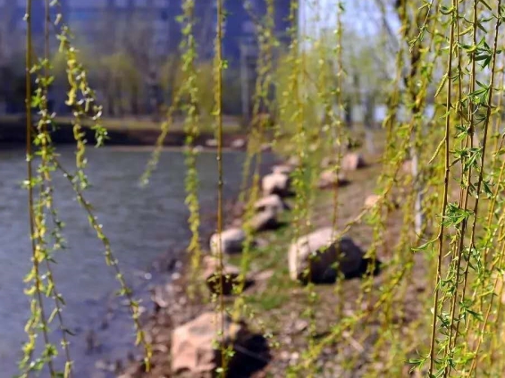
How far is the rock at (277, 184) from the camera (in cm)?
757.4
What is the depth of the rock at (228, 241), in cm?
491.0
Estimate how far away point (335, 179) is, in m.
7.980
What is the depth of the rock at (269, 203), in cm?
620.3
